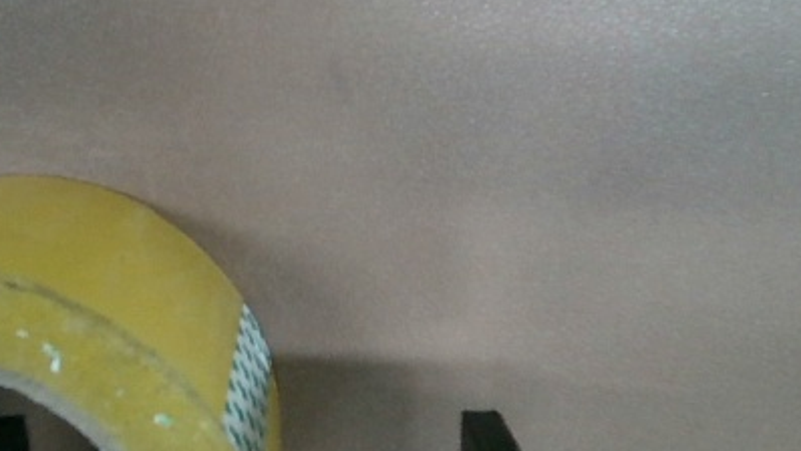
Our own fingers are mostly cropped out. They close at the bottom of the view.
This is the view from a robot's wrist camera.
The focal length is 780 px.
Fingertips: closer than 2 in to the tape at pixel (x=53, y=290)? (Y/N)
N
